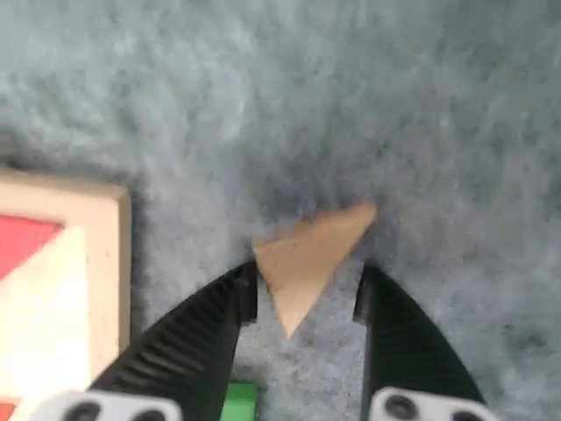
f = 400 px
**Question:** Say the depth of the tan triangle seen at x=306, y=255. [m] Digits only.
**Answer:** 0.111

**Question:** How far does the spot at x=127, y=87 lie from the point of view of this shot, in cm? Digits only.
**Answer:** 10.2

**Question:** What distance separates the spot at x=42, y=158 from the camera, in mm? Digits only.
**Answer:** 110

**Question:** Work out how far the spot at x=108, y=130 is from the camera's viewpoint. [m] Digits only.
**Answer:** 0.106

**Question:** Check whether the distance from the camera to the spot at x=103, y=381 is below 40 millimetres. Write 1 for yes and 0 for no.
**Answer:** 0

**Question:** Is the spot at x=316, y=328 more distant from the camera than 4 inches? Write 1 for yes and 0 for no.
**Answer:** 1

